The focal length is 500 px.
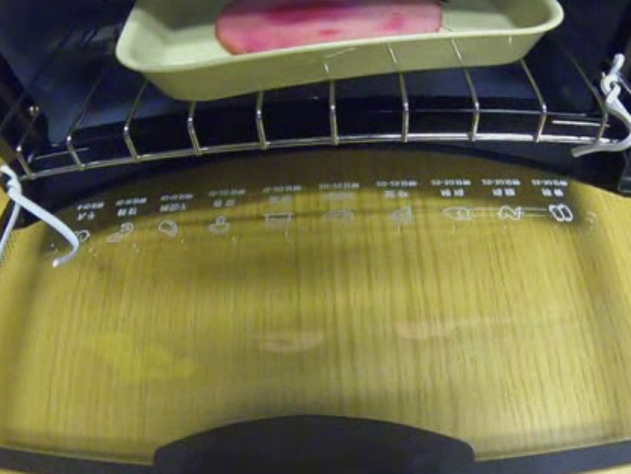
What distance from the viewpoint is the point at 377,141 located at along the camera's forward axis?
20.3cm

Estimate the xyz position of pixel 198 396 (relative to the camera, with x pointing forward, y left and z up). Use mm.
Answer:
(181, 47, -70)

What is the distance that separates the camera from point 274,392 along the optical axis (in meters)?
0.178

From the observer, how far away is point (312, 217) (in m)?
0.225

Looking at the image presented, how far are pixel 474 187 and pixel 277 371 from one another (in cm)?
13.3

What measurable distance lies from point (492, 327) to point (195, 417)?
12.4cm

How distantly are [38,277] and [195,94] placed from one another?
5.48 inches

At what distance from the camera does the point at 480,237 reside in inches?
8.31

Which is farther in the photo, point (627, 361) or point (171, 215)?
point (171, 215)

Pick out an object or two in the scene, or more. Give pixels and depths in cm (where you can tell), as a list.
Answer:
- wire rack (315, 123)
- black handle (315, 459)
- cream tray (495, 17): 17.6 cm

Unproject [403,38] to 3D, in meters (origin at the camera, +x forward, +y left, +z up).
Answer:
(0.150, -0.027, 0.076)

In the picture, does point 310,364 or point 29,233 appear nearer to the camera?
point 310,364

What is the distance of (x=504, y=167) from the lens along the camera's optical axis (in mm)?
233

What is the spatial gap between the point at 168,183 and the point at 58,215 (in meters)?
0.067

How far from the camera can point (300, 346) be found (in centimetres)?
18.8

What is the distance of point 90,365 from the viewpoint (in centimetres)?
19.4

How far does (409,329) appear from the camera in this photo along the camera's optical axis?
188 millimetres
